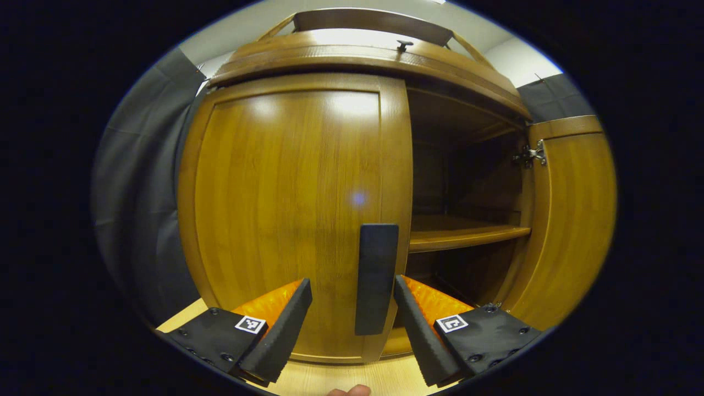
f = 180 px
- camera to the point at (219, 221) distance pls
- Looks like 0.150 metres.
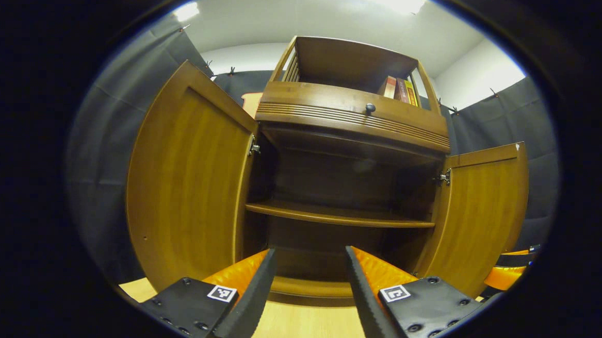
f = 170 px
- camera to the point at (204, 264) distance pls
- Looks like 0.218 metres.
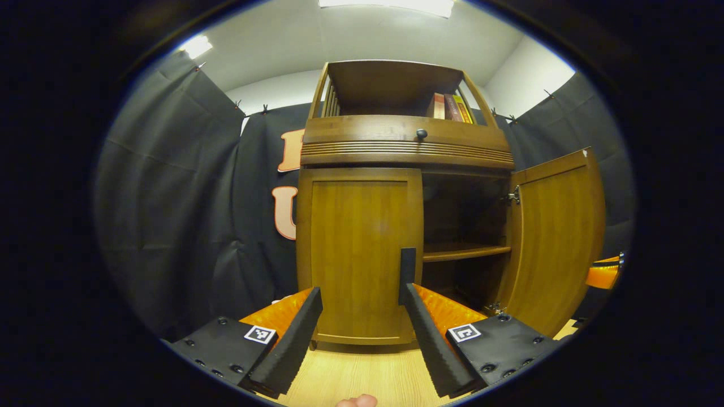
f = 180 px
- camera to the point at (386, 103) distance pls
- Looks like 0.747 metres.
